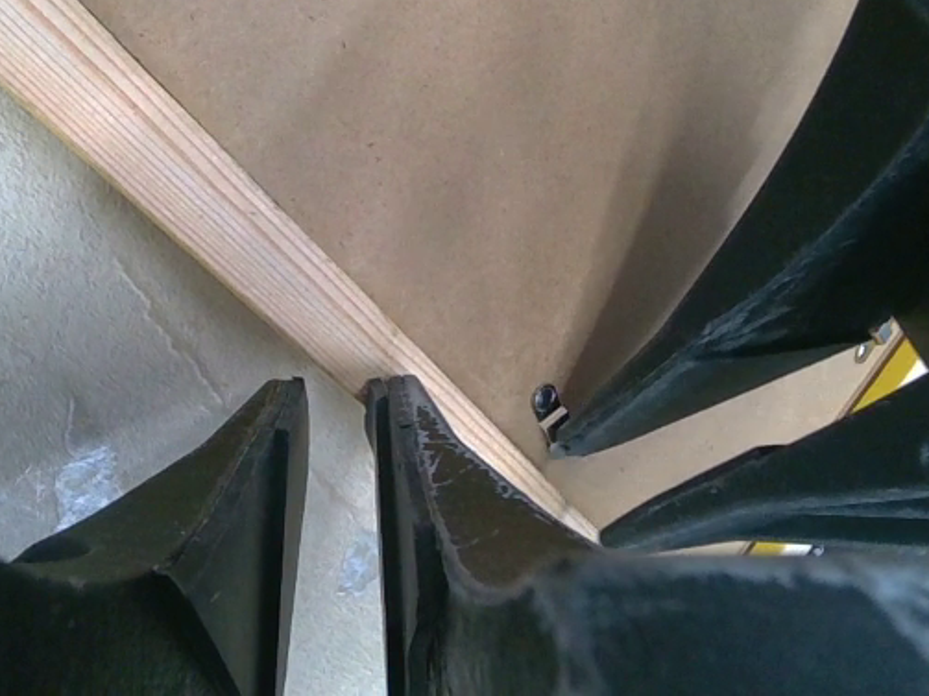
forward reach from the gripper tips to the brown backing board at [484, 13] (mm): 59
the brown backing board at [484, 13] side relative to gripper (left/right): right
